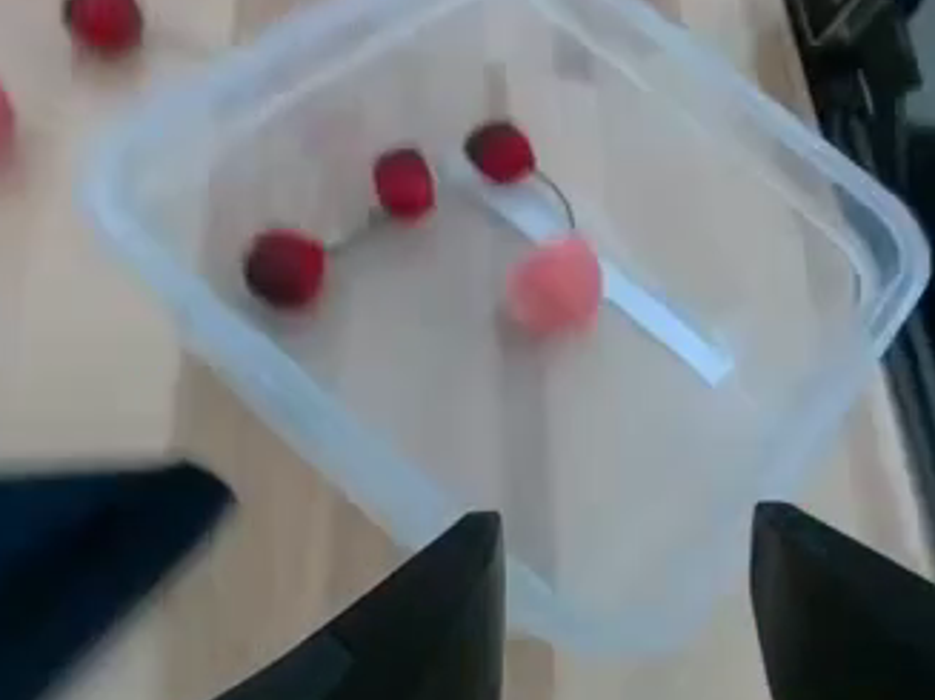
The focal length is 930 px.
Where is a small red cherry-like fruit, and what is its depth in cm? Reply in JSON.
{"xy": [284, 261], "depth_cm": 25.6}
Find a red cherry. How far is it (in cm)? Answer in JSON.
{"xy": [404, 178], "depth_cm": 28.3}
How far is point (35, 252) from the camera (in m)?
0.258
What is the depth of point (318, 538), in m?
0.243
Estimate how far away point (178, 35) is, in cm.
30.9
